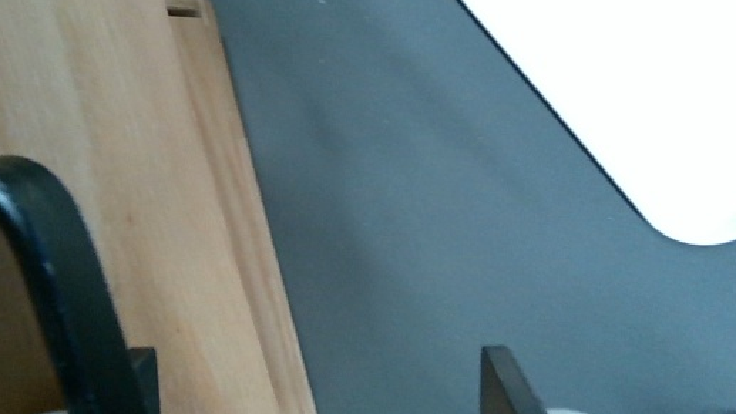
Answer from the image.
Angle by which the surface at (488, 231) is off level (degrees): 0
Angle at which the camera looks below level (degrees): 66
